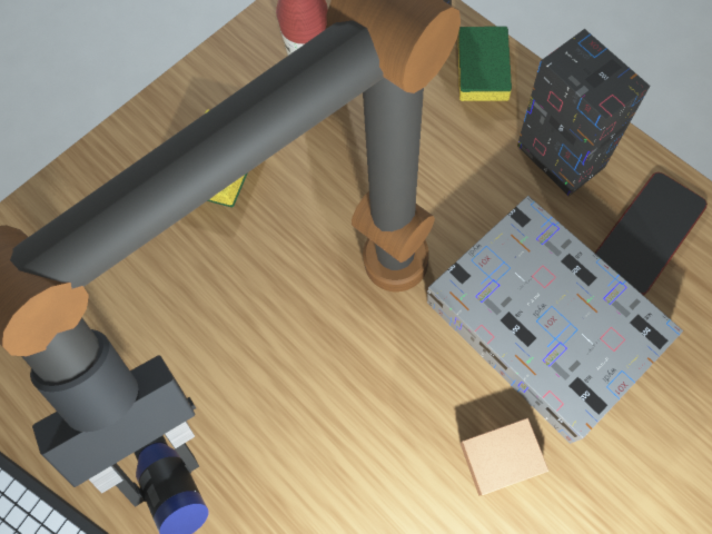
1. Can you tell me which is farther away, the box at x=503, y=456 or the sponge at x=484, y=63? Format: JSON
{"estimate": "sponge"}
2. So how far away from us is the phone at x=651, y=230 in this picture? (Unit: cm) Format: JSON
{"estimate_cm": 76.1}
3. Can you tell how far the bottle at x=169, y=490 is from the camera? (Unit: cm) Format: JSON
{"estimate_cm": 57.9}
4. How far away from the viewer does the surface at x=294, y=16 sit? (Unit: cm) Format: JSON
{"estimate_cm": 73.4}
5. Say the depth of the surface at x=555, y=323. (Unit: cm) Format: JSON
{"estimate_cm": 68.0}
